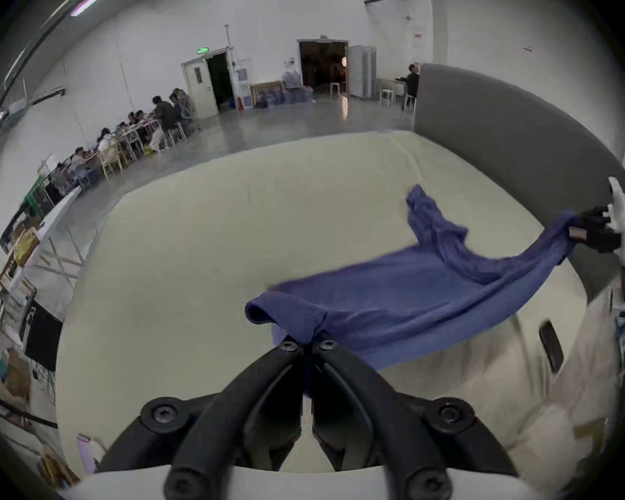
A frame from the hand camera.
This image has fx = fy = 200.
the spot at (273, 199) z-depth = 62.9 cm.
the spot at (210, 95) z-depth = 426.6 cm.
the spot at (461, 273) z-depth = 38.9 cm.
